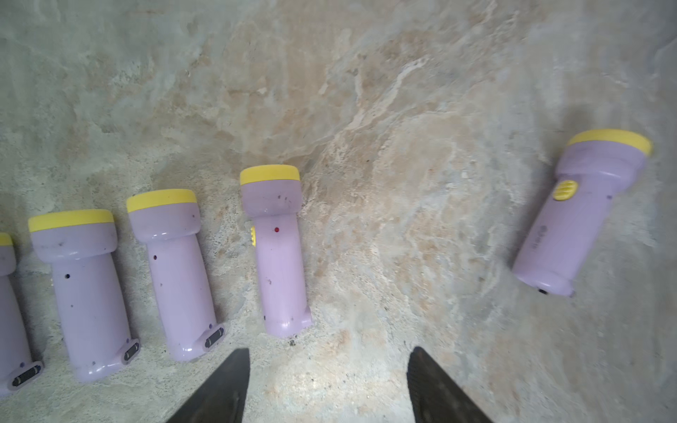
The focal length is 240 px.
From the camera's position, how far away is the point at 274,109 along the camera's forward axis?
207 mm

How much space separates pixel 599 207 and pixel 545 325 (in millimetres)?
103

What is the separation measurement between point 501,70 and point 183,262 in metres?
0.30

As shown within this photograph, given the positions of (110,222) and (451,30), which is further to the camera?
(451,30)

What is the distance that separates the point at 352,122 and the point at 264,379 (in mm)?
223

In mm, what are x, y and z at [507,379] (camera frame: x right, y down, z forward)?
(160, 132, 211)

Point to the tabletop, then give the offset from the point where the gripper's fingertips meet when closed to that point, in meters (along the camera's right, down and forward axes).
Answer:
(402,110), offset (0.065, -0.142, 0.113)

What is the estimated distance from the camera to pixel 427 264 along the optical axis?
0.686 feet

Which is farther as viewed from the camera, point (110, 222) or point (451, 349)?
point (451, 349)

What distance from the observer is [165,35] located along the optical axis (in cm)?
20.5

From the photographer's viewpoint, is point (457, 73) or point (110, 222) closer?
point (110, 222)

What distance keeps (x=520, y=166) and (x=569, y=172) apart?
32 mm

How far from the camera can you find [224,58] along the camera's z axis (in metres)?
0.21

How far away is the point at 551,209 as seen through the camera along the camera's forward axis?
0.19 m

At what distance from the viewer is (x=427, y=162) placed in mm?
209

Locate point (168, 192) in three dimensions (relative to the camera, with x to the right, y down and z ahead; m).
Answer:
(-0.114, -0.020, 0.169)

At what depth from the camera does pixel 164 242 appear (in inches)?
6.70

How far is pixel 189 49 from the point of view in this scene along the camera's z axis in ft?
0.68
